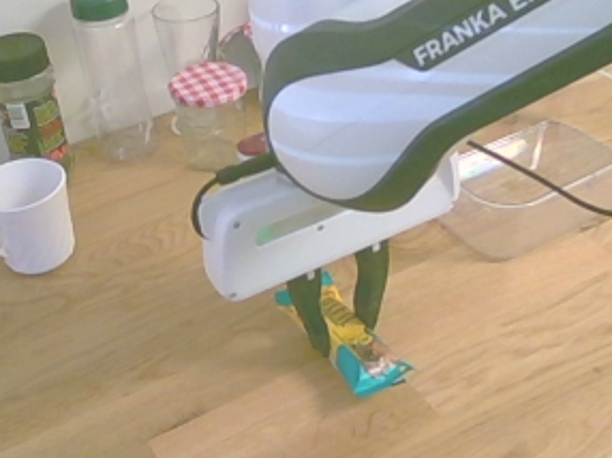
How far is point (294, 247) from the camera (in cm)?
58.1
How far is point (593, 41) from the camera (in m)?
0.316
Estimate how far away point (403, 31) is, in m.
0.357
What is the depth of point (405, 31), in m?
0.356
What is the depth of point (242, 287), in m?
0.576
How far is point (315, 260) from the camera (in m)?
0.596
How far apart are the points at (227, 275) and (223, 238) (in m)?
0.029
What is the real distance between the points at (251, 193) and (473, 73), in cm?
23.5
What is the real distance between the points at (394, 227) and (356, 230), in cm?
3.5
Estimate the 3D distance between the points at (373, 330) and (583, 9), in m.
0.401
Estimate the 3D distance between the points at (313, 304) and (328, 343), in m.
0.045
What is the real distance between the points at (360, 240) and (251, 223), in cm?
9.6
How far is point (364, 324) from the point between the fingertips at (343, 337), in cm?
2.0
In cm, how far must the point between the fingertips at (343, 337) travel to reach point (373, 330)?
2.5
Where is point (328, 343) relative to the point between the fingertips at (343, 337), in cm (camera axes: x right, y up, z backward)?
-1.4, -0.2, 2.2
